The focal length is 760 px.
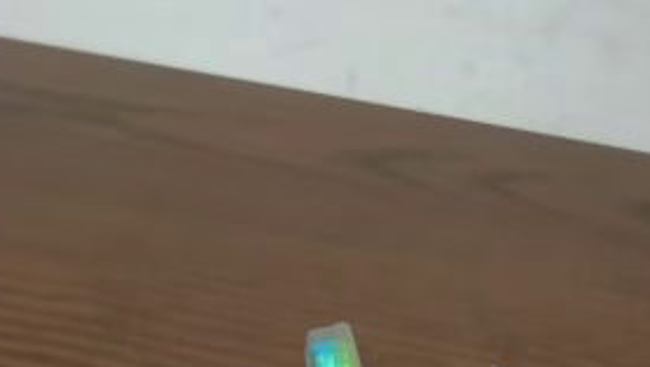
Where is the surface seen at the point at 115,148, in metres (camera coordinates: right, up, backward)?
(-0.130, 0.021, -0.505)

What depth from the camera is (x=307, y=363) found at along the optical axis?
34.7cm

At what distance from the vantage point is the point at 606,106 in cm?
58.7

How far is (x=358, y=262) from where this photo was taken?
0.42 meters

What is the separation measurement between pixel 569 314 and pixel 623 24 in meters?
0.26

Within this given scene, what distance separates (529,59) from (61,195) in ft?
1.14

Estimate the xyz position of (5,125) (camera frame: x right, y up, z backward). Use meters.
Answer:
(-0.201, 0.036, -0.516)

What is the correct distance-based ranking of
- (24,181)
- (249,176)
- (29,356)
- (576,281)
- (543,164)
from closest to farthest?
(29,356), (576,281), (24,181), (249,176), (543,164)

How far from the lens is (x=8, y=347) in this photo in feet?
1.12

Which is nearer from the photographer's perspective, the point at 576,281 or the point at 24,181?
the point at 576,281

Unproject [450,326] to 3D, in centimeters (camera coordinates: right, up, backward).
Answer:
(6.5, -7.3, -38.1)

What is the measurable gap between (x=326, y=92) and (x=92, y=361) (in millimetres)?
337

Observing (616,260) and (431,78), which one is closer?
(616,260)

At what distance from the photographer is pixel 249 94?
0.60 metres

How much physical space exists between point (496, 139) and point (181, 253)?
281mm

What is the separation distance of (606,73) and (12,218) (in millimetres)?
424

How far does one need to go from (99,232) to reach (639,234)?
0.33 m

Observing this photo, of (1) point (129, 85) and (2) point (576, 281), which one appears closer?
(2) point (576, 281)

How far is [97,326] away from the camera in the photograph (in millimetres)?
357

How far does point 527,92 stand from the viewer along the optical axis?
592 mm

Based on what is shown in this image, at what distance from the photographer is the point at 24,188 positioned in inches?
17.80

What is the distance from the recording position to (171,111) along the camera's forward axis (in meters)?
0.56

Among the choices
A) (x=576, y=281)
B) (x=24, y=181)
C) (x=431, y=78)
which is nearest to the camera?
(x=576, y=281)
